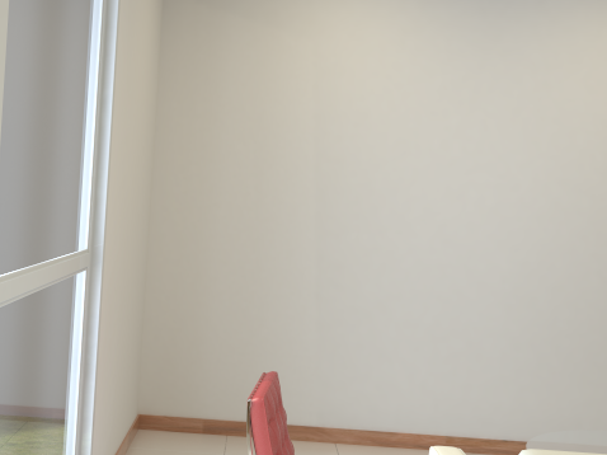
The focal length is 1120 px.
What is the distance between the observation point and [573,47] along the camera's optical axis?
24.1ft

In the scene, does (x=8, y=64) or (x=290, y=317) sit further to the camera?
(x=290, y=317)

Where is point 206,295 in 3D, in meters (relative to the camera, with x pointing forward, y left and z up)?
(7.30, 0.63, -0.44)

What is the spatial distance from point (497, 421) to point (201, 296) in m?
2.06

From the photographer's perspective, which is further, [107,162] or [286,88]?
[286,88]

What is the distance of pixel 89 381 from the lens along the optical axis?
5.18m

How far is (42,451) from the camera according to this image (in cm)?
430

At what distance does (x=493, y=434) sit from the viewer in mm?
7391

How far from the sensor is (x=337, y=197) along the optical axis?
7.31 meters

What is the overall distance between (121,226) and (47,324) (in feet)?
5.23

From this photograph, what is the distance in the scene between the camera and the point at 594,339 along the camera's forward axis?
740cm

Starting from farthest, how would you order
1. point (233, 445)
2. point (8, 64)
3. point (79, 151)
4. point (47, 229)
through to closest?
1. point (233, 445)
2. point (79, 151)
3. point (47, 229)
4. point (8, 64)

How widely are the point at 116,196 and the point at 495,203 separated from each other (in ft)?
9.32

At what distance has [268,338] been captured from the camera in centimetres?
732

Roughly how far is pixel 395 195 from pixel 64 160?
335cm

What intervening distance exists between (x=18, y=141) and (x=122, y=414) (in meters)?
3.19

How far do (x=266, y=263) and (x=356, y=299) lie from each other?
0.62 metres

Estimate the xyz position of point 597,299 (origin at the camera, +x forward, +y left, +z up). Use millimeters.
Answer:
(7391, -1870, -455)

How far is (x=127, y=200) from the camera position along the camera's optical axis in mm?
5979

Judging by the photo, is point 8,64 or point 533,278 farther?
point 533,278

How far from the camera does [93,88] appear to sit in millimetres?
4963

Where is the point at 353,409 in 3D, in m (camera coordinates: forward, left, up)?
(7.36, -0.32, -1.17)

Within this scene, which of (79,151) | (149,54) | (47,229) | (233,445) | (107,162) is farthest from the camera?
(233,445)
